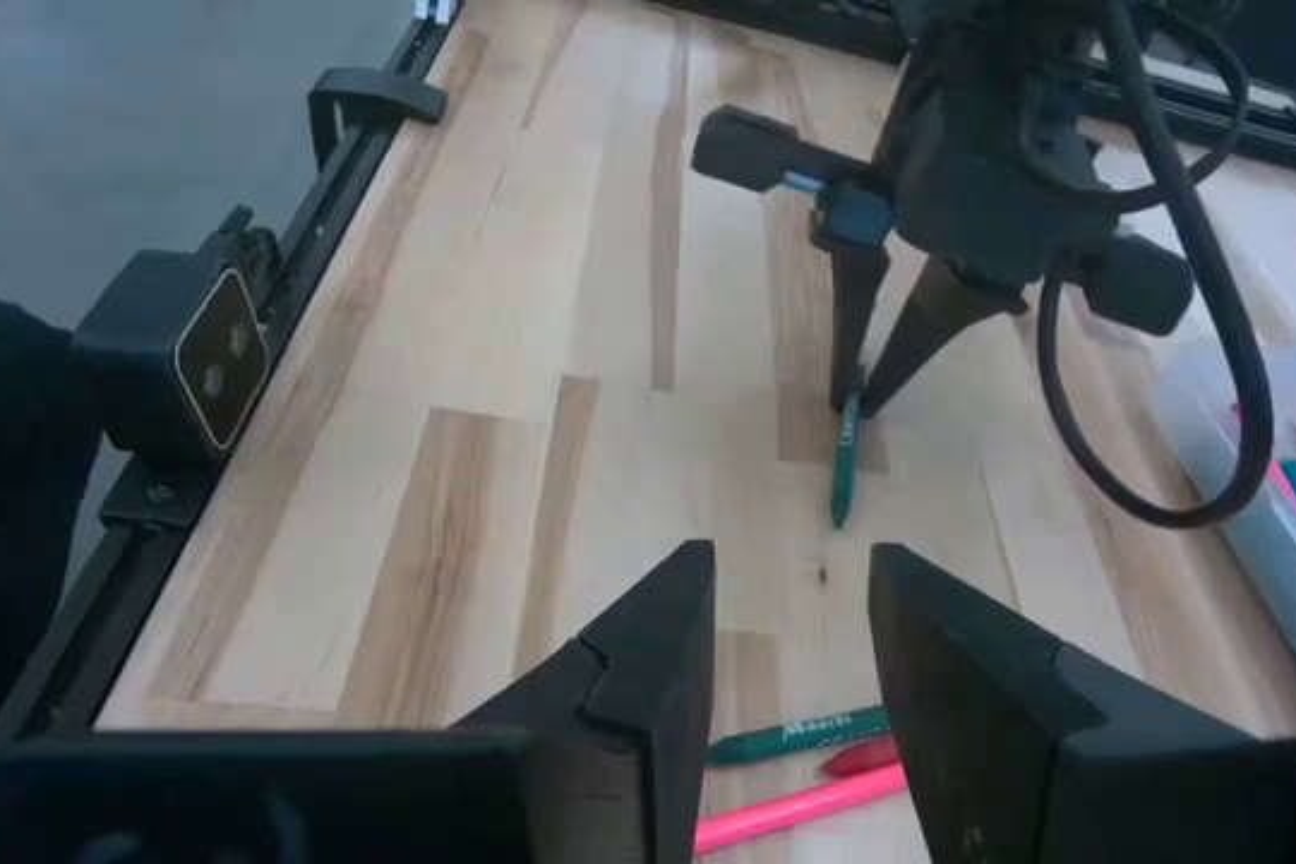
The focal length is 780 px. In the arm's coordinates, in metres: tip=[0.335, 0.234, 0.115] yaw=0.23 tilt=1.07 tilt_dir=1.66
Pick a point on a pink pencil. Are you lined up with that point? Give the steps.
Pink pencil: pixel (726, 829)
Where the gripper would land if lowered vertically: (635, 817)
Gap right in the image ≈ 0.024 m
Gap up in the image ≈ -0.002 m
Image right, in the arm's axes = (cos(yaw), sin(yaw)) = (cos(0.23), sin(0.23)) = (0.974, 0.228)
Image up, in the arm's axes = (-sin(yaw), cos(yaw)) = (-0.228, 0.974)
Move = gap right × image right + gap up × image up = 0.024 × (0.974, 0.228) + (-0.002) × (-0.228, 0.974) = (0.024, 0.004) m
Target = tip + move = (0.335, 0.234) + (0.024, 0.004) = (0.359, 0.238) m
Length of the move = √(0.024² + 0.004²) = 0.024 m
Lined up (within 0.02 m)? 0.024 ≥ 0.02, so no
